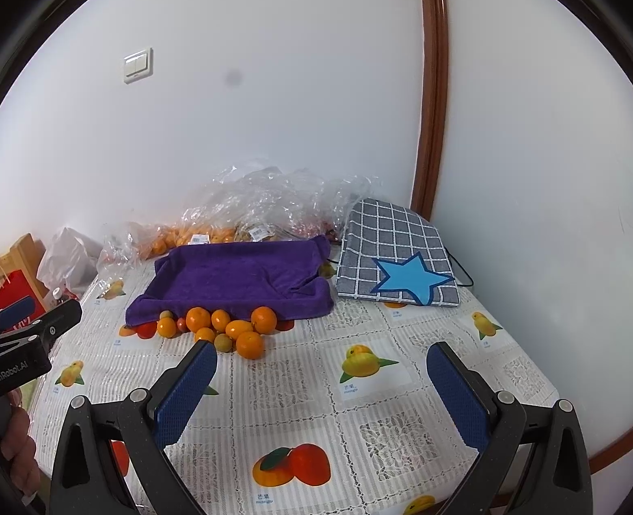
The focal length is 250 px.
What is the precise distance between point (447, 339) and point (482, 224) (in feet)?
1.095

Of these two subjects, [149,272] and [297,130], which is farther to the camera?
[297,130]

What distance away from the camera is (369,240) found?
549 millimetres

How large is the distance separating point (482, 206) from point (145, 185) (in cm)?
89.9

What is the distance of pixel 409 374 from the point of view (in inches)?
11.56

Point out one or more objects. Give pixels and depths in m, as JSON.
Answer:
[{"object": "purple towel-lined tray", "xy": [236, 279], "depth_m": 0.480}, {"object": "blue star", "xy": [413, 276], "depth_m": 0.460}]

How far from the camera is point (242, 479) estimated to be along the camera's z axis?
175 mm

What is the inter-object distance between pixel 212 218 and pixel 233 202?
69 mm

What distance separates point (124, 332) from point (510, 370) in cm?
65.1

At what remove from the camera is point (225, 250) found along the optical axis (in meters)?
0.544

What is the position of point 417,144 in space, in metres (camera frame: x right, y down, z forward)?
(0.303, -0.348, 0.665)

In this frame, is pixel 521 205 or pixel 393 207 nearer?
pixel 521 205

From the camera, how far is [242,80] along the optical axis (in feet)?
1.647

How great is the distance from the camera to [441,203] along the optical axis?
2.191 ft

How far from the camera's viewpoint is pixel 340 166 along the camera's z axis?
67.2cm

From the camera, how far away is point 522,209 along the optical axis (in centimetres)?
38.2

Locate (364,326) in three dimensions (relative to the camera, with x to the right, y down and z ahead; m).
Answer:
(0.076, 0.108, 0.380)

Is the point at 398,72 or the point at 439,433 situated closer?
the point at 439,433
